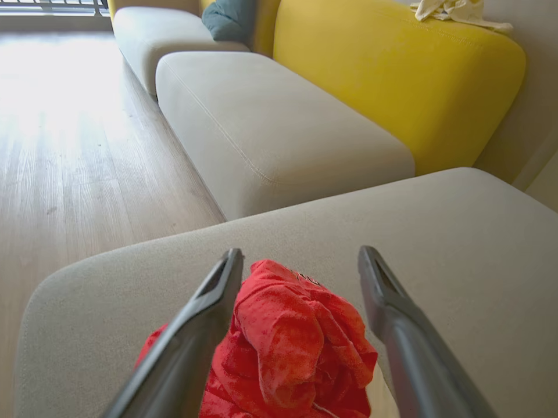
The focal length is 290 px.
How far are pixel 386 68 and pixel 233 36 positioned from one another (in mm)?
865

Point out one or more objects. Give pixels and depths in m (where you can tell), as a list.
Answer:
- seat (478, 243): 0.517 m
- clothing (286, 330)

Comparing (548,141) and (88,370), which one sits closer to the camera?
(88,370)

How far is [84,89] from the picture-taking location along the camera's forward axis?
5.595 ft

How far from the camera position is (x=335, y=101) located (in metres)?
1.025

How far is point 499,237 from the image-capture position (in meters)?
0.537

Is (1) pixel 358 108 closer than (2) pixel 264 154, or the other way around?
(2) pixel 264 154

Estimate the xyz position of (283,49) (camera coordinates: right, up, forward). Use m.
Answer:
(0.021, 0.722, 1.291)

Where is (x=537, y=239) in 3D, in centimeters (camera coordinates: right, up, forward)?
(53.3, -6.3, 54.9)

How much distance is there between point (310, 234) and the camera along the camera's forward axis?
493mm

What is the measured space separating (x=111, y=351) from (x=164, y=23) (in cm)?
188.7

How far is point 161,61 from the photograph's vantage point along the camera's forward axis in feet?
4.087

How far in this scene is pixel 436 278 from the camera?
44.4 centimetres

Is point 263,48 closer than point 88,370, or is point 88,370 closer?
point 88,370

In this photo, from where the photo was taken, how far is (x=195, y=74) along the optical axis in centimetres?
111.0

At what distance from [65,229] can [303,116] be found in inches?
32.24

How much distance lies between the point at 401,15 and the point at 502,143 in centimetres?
51.8

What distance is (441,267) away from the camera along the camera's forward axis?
465 millimetres
